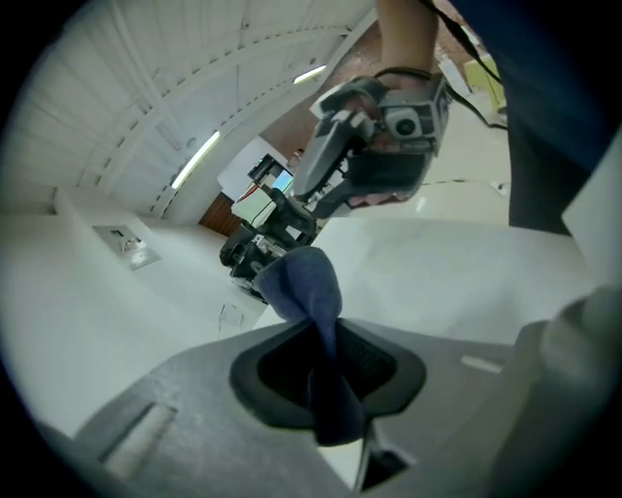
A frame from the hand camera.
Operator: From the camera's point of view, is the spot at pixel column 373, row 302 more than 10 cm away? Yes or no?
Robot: yes
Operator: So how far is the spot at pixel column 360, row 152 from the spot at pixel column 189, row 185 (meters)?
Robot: about 3.703 m
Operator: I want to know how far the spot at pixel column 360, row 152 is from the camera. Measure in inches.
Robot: about 6.4 in
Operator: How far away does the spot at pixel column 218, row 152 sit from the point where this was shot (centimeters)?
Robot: about 246.7 cm
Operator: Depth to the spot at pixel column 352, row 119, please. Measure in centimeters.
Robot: about 11.3 cm
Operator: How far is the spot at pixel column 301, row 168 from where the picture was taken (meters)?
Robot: about 0.126 m
